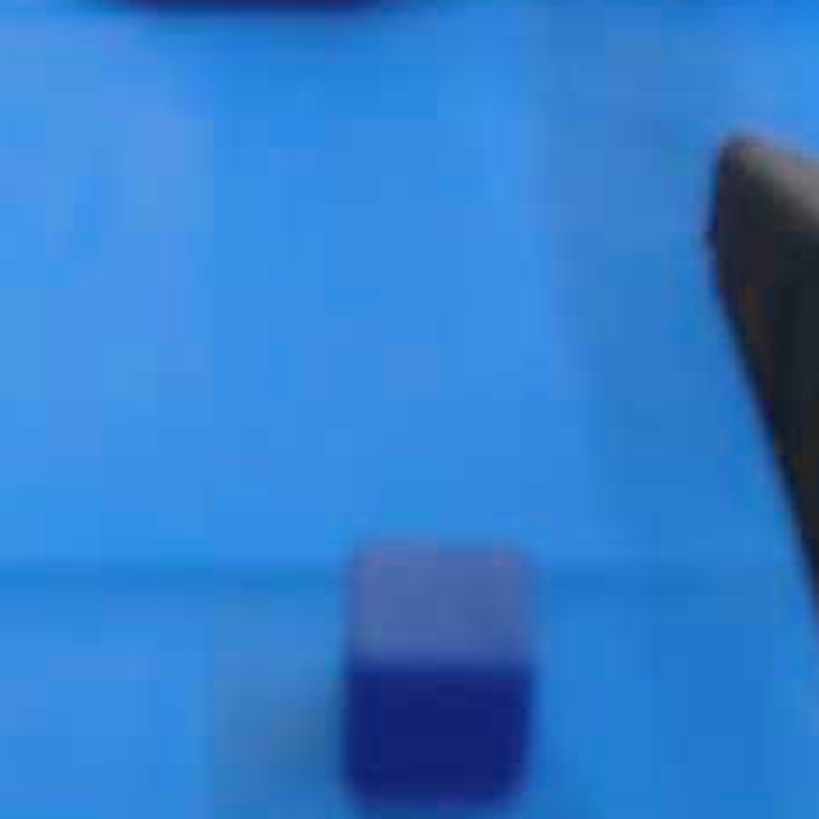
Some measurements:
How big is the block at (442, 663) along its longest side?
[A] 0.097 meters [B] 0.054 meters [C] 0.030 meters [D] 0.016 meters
[B]
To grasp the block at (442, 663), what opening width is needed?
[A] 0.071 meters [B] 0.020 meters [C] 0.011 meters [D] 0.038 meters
[D]
